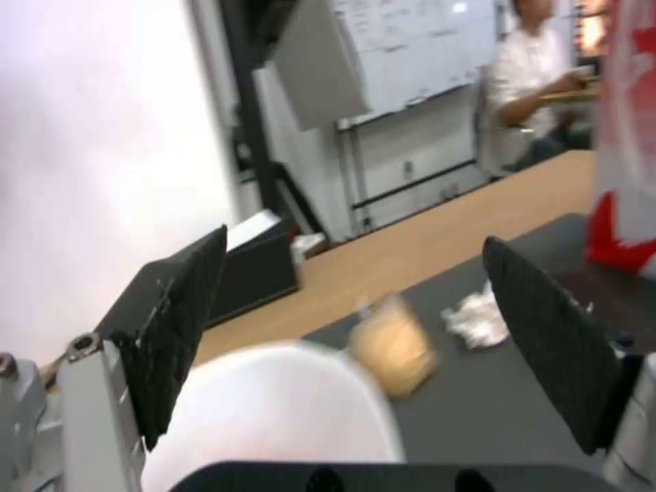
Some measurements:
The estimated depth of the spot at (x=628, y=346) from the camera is 7.6 cm.
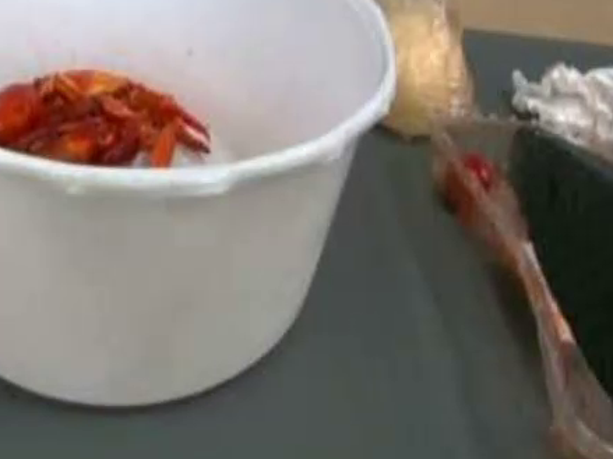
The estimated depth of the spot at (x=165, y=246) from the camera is 20.9 cm.
